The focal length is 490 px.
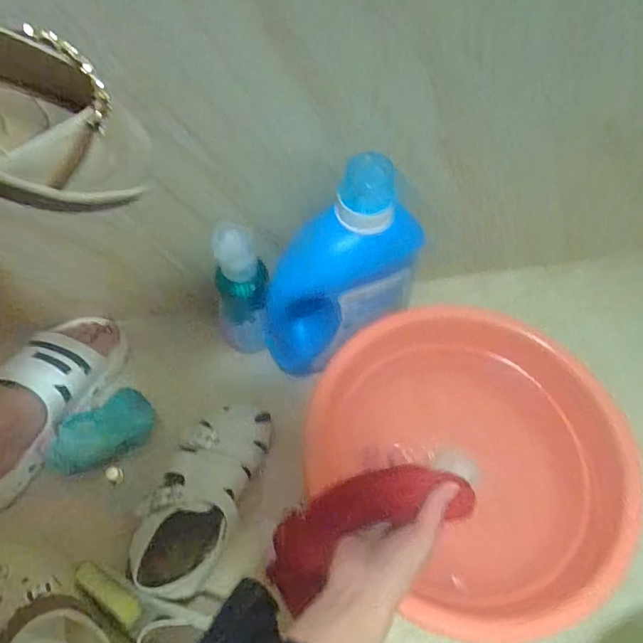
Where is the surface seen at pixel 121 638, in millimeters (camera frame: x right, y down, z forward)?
(-200, 316, 486)

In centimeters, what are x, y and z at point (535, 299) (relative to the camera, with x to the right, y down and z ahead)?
(33.8, -3.5, 76.8)

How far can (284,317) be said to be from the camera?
598 mm

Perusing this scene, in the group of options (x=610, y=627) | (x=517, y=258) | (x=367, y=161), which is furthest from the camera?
(x=517, y=258)

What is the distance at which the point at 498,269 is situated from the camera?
0.770 metres

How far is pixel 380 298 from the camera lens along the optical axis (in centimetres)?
57.7

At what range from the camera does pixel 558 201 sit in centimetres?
66.9

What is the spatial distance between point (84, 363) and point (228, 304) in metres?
0.203

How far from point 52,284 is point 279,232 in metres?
0.309

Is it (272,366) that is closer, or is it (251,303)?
(251,303)

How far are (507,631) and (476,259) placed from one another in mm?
496

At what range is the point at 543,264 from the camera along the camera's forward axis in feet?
2.511

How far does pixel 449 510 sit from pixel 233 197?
1.310 feet

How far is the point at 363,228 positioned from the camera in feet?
1.627

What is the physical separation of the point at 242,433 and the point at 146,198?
0.298m

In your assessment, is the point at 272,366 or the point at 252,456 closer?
the point at 252,456

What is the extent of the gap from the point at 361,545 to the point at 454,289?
1.563 feet

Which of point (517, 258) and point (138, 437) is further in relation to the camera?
point (517, 258)

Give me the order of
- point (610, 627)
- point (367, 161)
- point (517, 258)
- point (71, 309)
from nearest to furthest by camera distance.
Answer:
point (367, 161)
point (610, 627)
point (71, 309)
point (517, 258)

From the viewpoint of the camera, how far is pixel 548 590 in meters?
0.472

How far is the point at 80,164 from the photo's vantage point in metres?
0.231

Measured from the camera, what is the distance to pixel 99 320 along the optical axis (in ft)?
2.220

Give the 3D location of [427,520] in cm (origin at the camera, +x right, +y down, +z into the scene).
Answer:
(8.5, 15.9, 38.9)
